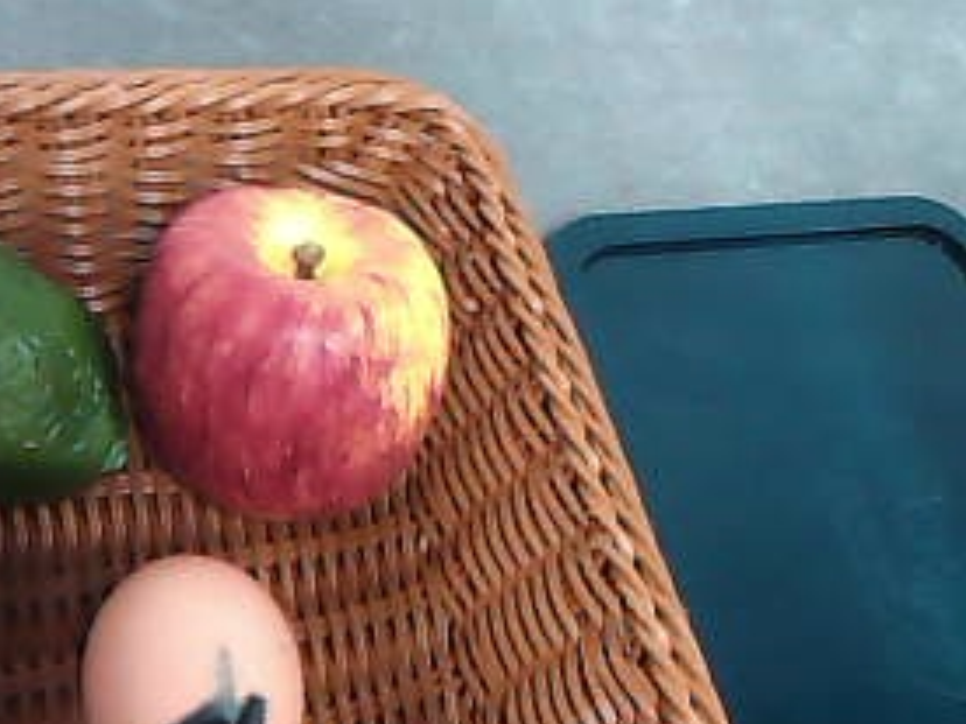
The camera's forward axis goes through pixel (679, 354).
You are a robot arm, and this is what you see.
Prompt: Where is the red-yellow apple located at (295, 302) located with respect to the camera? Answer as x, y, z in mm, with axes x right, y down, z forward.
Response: [-82, -11, 339]

